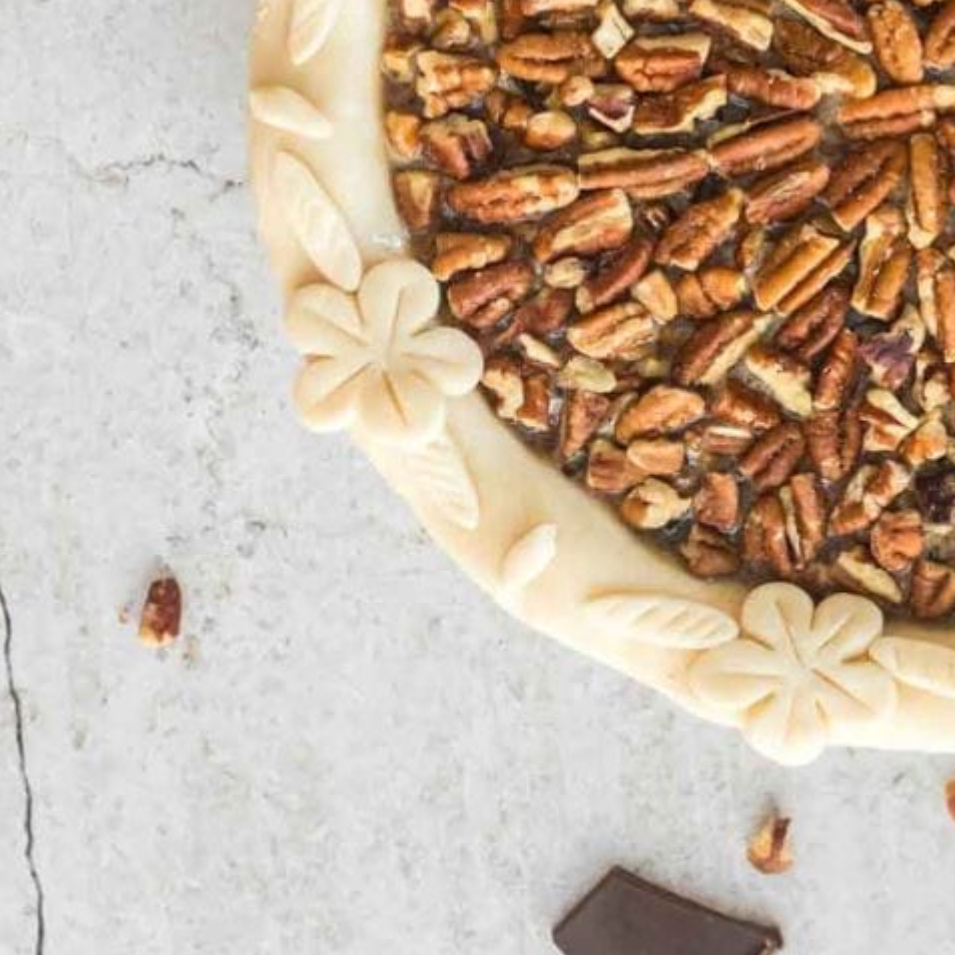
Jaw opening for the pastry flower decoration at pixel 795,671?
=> Around 37 millimeters across.
